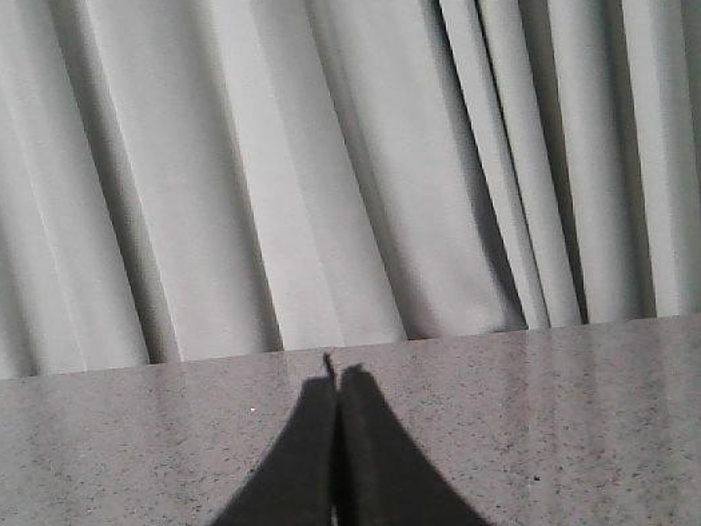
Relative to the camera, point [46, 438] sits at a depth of fifty-six centimetres.
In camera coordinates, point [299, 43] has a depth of sixty-two centimetres.
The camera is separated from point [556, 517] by thirty-four centimetres.
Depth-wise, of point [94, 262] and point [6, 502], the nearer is point [6, 502].
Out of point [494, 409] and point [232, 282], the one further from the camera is point [232, 282].
